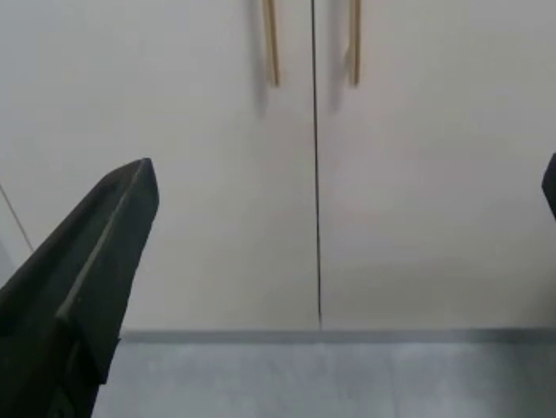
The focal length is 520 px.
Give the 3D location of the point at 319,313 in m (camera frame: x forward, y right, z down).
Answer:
(0.822, 0.067, 0.164)

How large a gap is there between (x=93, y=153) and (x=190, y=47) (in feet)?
0.63

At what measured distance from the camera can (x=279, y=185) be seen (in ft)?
2.15

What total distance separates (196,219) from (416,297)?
1.158 ft

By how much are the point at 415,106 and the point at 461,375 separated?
53.2 cm

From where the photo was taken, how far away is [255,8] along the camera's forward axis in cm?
51.1

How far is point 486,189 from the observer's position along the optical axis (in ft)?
2.11

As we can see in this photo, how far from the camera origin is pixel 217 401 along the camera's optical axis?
0.88 metres

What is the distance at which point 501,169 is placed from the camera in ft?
2.04

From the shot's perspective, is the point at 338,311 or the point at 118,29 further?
the point at 338,311

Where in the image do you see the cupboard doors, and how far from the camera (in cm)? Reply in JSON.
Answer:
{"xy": [324, 107], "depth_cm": 58.0}

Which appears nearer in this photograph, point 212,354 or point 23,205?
point 23,205

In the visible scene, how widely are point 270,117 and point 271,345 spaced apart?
1.635ft

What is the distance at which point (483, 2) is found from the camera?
1.607 feet

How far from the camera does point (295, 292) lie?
31.17 inches

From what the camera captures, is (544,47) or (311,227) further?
(311,227)

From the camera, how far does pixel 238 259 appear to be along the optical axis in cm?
74.9

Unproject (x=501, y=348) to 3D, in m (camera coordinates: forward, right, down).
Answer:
(0.909, 0.399, 0.249)
